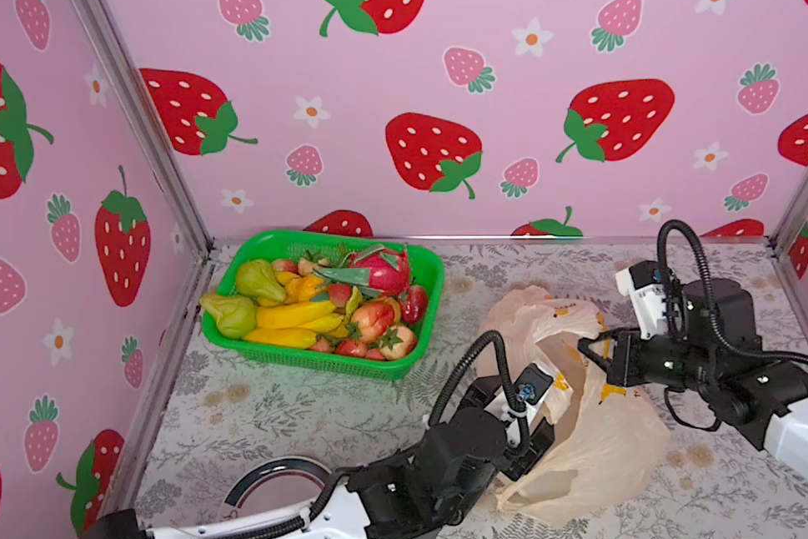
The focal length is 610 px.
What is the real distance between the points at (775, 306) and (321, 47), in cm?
92.8
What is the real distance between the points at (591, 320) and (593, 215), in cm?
52.5
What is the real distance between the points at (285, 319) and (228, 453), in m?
0.227
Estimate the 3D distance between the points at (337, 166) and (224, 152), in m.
0.203
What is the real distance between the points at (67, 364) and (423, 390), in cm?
51.9
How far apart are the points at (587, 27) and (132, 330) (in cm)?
89.3
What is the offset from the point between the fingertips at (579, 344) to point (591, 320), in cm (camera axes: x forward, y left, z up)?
-3.8, -0.7, 3.2
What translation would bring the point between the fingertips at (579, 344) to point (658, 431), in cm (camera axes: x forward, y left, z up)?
2.9, -11.3, -12.2
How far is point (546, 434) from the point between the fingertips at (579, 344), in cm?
16.9
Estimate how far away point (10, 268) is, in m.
0.744
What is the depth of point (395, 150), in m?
1.117
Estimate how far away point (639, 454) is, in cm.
82.0
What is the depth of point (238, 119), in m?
1.067
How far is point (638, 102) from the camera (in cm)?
105.2
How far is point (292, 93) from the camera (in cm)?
102.8
